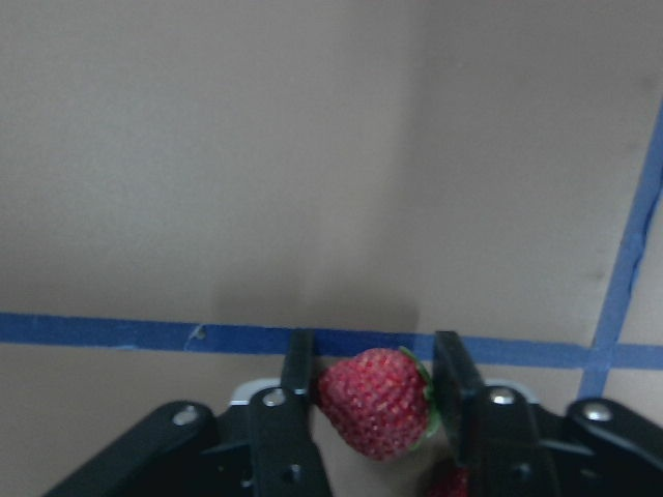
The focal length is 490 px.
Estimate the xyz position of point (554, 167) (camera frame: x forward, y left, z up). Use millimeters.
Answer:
(150, -66, 25)

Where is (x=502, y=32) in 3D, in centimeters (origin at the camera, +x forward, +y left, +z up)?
(13.7, -4.6, 6.1)

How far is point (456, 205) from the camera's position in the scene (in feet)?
0.489

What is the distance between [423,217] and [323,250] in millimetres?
32

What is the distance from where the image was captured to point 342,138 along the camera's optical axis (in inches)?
5.48

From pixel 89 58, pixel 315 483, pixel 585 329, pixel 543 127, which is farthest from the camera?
pixel 585 329

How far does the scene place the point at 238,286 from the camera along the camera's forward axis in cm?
14.7

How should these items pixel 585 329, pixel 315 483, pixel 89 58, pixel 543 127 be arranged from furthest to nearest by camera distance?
1. pixel 585 329
2. pixel 543 127
3. pixel 89 58
4. pixel 315 483

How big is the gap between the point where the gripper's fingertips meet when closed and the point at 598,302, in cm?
7.9

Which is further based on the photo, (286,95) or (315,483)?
(286,95)

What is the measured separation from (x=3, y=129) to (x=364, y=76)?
0.097 m

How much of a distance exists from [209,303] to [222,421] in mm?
50

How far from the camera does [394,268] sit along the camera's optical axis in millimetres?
152

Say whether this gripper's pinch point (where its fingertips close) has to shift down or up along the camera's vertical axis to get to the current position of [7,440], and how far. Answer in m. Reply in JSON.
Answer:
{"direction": "down", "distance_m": 0.022}

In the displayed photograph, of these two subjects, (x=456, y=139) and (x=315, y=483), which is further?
(x=456, y=139)

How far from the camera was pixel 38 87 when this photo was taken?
12.6 centimetres

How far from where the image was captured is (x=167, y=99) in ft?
0.428

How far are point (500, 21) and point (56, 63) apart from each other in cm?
12.0

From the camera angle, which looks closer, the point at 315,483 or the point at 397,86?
the point at 315,483

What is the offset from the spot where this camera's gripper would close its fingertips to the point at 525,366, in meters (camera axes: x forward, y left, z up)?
(0.008, -0.053, -0.003)

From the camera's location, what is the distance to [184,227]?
0.140m

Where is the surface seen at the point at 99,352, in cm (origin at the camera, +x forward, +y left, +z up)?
(14.6, 7.3, -3.2)

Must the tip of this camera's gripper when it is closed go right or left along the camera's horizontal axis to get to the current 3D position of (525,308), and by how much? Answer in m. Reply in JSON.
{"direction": "right", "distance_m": 0.051}

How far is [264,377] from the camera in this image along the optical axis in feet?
0.511

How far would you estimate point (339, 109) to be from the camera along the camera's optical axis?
13.7 centimetres

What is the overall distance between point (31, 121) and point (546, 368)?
176mm

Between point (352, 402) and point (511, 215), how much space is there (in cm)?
7.9
